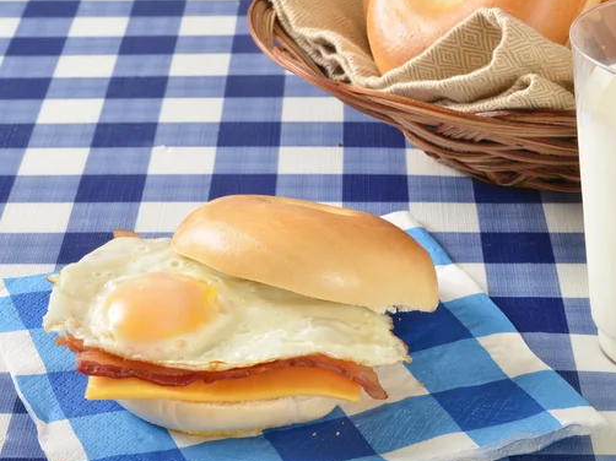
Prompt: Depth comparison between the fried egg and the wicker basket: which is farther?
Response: wicker basket

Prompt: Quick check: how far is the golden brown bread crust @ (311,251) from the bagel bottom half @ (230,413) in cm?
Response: 6.6

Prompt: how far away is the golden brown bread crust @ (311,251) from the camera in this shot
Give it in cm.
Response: 56.4

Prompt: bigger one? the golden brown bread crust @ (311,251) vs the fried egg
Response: fried egg

